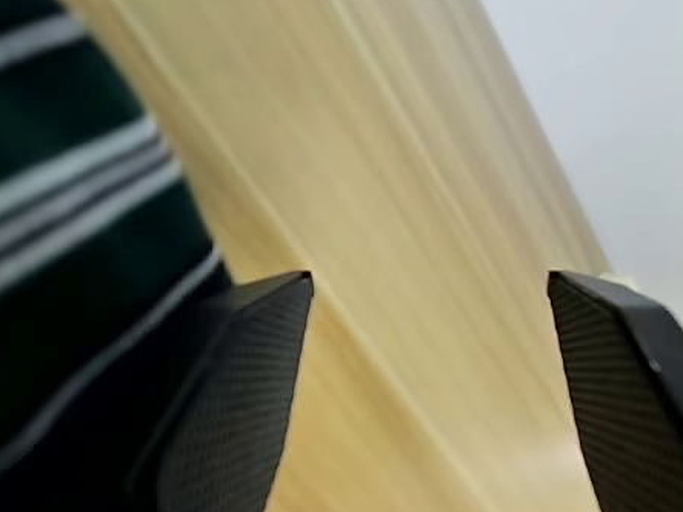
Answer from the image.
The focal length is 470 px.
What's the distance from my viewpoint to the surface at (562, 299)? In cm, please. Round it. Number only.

9

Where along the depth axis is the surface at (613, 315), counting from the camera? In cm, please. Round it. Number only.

7

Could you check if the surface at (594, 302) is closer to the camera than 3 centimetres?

No.

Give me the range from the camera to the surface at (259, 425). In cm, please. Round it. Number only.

8

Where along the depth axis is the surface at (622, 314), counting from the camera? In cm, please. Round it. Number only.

7

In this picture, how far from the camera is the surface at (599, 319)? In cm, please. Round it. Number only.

7

